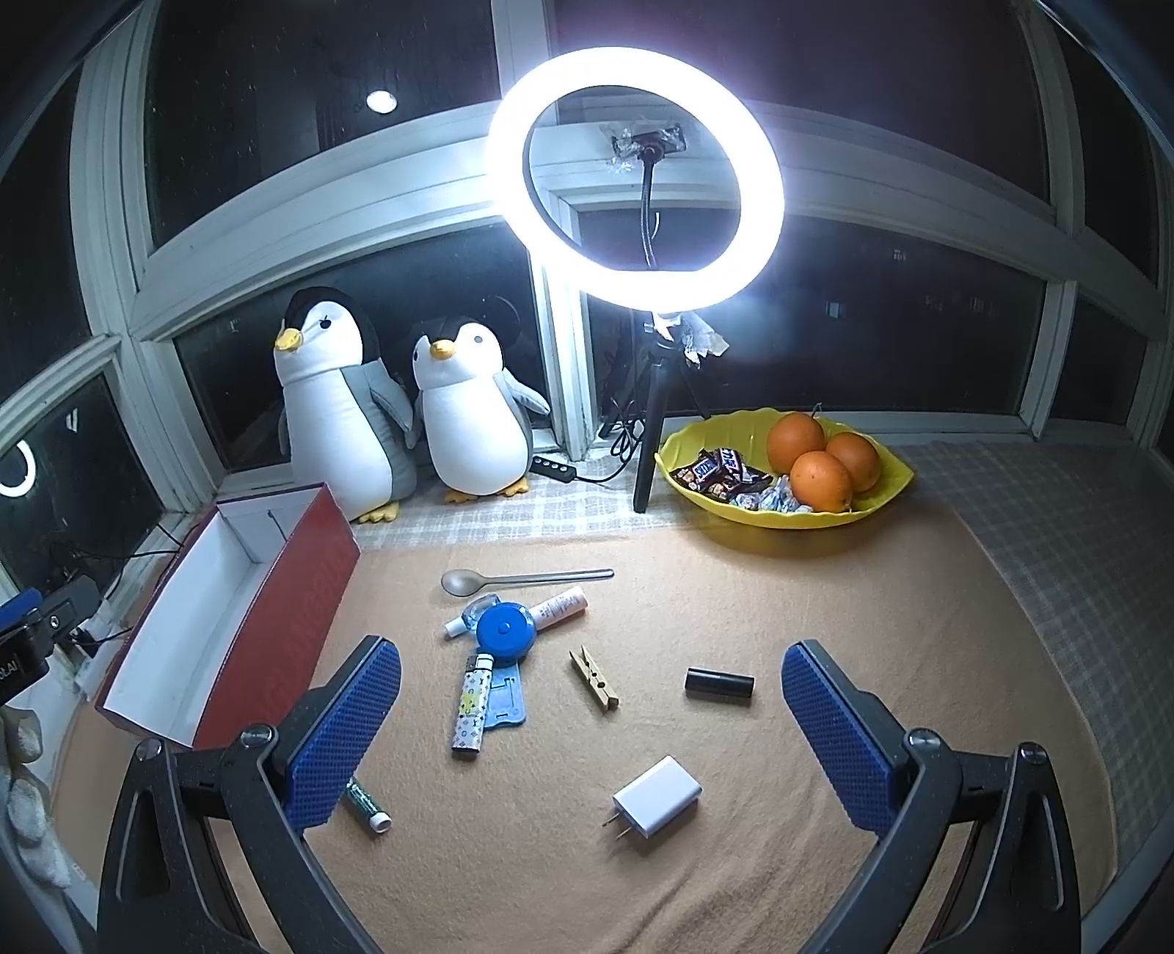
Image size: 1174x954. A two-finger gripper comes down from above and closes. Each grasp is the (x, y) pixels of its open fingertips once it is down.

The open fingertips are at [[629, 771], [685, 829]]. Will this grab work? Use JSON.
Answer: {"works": true}

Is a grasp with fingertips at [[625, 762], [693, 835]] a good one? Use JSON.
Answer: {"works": true}

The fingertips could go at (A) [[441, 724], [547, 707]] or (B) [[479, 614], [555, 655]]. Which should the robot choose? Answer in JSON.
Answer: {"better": "B", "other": "off_balance"}

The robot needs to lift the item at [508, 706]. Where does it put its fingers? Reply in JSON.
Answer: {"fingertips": [[456, 669], [555, 645]]}

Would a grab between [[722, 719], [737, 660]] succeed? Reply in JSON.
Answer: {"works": true}

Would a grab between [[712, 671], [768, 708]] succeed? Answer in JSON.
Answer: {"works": false, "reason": "slips"}

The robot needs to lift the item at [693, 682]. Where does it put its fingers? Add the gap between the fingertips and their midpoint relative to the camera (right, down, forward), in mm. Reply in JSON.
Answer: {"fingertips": [[715, 707], [721, 668]], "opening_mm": 36, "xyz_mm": [98, 135, 318]}

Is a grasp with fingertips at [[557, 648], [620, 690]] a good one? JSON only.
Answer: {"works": false, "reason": "slips"}

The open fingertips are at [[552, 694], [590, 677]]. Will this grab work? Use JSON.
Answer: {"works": false, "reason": "finger_hits_object"}

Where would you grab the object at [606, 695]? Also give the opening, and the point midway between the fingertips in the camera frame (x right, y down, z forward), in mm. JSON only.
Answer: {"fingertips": [[576, 691], [613, 672]], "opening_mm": 33, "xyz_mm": [4, 133, 336]}

